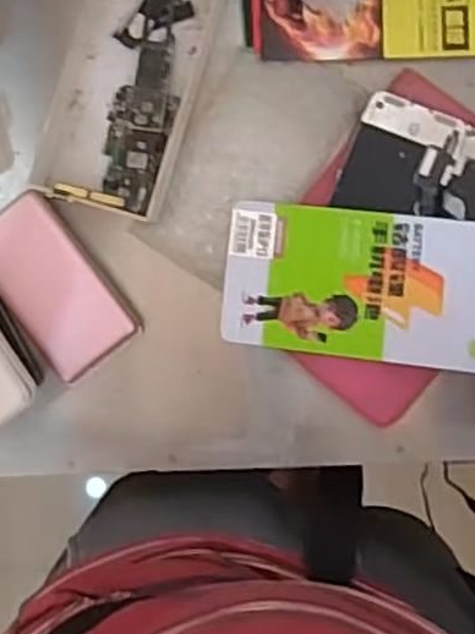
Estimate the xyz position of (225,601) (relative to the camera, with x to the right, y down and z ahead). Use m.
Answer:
(-0.008, 0.138, 0.411)

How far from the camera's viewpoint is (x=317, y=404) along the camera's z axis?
54.9 centimetres

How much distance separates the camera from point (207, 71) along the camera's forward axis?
20.86 inches

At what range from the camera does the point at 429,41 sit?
523mm

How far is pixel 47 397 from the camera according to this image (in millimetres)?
561

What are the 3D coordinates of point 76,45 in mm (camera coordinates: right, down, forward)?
(-117, -198, 527)

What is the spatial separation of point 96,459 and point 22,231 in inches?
6.81

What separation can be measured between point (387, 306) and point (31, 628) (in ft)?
0.955

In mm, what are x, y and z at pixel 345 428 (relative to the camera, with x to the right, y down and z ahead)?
(71, 72, 554)

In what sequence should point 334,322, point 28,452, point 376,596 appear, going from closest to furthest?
point 376,596, point 334,322, point 28,452

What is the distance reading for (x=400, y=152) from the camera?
0.513m

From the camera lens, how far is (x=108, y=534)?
0.566 metres

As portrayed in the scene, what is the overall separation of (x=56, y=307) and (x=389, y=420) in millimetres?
237

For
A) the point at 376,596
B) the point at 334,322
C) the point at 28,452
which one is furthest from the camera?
the point at 28,452

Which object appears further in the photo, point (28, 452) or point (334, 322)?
point (28, 452)

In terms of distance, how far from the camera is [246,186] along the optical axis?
535 mm

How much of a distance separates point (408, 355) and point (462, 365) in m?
0.033

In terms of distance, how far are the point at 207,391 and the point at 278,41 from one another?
0.253m

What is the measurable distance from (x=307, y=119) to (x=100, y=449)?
0.280 meters

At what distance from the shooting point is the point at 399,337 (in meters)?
0.509

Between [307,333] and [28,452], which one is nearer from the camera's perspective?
[307,333]

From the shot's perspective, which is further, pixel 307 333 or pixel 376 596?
pixel 307 333

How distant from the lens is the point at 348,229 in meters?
0.507
